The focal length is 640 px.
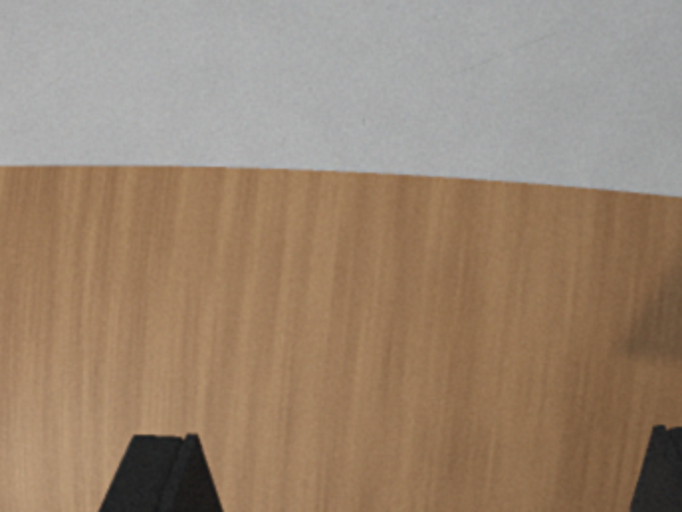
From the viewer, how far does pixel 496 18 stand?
144 millimetres

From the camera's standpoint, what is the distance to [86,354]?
0.178 meters

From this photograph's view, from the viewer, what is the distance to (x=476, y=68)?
0.474ft

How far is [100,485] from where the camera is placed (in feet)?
0.573

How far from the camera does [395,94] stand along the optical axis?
0.151 m

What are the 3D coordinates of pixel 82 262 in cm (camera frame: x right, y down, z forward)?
(-7.7, 0.2, 18.0)

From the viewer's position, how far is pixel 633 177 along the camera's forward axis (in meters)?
0.131

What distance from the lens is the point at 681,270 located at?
0.126 m

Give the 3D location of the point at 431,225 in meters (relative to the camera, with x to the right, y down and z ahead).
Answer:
(0.021, -0.007, 0.146)

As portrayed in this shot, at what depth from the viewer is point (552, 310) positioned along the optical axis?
0.444 ft

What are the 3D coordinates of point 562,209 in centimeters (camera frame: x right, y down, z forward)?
(4.9, -1.1, 13.6)

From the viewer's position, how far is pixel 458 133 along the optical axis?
14.5 centimetres
